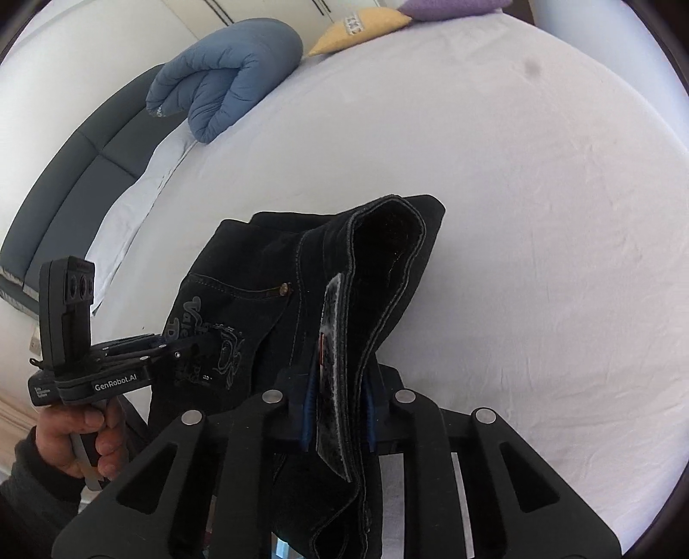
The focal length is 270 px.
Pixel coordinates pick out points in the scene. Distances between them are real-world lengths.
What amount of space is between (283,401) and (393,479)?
4.41 inches

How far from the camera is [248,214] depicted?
0.374 meters

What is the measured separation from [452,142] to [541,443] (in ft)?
0.945

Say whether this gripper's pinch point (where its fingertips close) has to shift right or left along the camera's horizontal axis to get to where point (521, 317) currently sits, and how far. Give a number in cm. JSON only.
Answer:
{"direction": "right", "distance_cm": 11.4}

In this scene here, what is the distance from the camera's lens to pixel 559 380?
4.56 inches

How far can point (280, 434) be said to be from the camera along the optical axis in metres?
0.068

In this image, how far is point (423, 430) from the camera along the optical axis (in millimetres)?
63

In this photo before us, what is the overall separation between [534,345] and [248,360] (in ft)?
0.675

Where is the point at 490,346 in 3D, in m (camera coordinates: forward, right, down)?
(0.151, 0.093, 0.034)

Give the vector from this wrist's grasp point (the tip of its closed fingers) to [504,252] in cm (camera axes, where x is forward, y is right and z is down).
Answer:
(4.1, 11.7, -6.6)

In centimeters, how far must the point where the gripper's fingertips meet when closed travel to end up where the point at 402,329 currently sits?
6.9

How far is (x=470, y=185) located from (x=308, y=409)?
0.225 m

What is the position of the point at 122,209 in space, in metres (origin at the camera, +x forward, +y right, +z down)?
(1.014, -1.170, -0.443)

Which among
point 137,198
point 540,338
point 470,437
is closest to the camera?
point 470,437

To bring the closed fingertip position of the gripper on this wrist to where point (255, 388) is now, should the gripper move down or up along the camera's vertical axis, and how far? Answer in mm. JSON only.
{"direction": "down", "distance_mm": 37}

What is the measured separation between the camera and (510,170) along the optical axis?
194mm

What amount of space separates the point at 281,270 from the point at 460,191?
0.175 meters

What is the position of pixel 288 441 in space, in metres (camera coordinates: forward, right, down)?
(0.067, -0.015, 0.042)

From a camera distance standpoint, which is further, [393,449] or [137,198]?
[137,198]

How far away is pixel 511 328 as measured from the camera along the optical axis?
14.8cm

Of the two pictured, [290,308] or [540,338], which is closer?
[540,338]

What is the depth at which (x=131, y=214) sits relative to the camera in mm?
1000

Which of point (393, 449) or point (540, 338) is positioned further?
point (540, 338)

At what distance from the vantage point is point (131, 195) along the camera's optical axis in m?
1.062

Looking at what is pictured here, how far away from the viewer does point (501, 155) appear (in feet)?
0.675

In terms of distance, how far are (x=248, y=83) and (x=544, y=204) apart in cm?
106.1

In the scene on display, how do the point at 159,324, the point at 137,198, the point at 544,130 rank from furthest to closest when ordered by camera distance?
the point at 137,198, the point at 159,324, the point at 544,130
